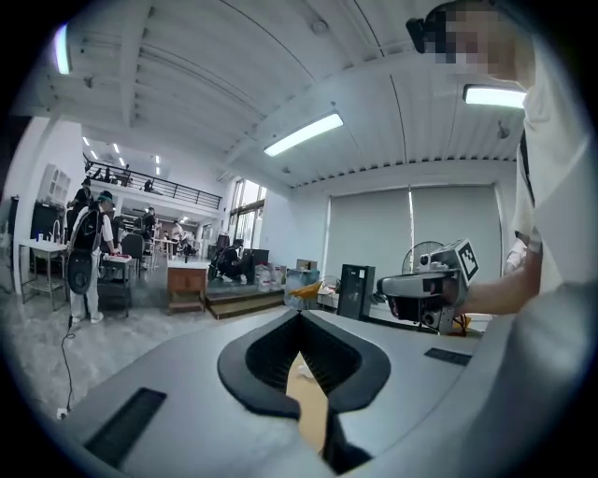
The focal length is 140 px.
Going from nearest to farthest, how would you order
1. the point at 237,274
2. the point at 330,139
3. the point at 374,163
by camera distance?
the point at 330,139, the point at 374,163, the point at 237,274

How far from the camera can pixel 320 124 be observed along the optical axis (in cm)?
137.8

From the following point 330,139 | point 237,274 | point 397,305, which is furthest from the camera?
point 237,274

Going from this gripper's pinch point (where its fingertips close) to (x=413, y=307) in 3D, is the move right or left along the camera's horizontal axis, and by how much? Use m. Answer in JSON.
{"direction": "right", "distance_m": 0.173}

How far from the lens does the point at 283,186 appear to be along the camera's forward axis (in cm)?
397.9

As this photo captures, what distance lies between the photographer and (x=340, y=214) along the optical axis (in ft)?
11.135

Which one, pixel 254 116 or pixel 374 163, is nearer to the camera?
pixel 254 116

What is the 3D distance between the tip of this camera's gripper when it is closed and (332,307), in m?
3.323

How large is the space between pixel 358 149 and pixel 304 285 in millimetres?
2797

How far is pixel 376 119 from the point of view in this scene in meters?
1.469

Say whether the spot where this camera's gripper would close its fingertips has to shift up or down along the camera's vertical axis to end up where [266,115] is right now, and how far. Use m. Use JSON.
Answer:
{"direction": "up", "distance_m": 1.813}

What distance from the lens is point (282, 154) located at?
2.608 metres

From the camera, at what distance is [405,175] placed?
2.266 m

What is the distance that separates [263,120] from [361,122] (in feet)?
4.606

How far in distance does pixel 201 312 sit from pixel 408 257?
3.886 metres

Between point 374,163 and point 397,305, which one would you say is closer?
point 397,305

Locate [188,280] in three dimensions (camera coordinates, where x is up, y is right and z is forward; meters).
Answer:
(-0.736, -1.846, 1.892)

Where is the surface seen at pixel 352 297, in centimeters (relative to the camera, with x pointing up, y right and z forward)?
(-91.7, 77.2, 192.5)

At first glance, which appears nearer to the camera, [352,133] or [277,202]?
[352,133]

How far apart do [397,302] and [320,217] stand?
3.436 metres

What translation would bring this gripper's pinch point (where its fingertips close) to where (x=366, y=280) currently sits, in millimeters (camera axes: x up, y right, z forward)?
(-588, 936, 1747)

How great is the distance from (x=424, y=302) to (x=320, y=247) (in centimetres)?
330.1

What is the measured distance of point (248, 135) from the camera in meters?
1.912

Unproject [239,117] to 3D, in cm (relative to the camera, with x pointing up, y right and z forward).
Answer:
(180.4, -92.5, 165.3)

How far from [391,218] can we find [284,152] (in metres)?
2.570

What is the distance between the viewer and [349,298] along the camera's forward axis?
1954 millimetres

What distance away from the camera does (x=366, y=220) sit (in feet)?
9.700
